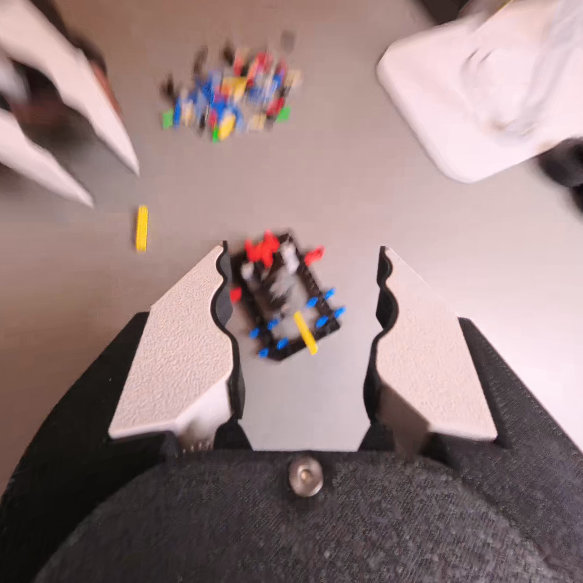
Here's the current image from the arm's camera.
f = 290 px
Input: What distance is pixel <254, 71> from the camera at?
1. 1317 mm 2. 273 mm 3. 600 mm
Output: 2
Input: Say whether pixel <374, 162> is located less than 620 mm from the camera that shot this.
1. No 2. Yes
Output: 2
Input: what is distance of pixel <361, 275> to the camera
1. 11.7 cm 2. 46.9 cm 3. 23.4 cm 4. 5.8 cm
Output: 3
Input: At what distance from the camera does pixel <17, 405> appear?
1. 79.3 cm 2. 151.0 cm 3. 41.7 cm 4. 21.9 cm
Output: 4
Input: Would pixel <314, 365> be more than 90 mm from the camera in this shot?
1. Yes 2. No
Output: 1
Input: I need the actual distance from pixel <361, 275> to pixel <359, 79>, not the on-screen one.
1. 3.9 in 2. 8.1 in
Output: 2
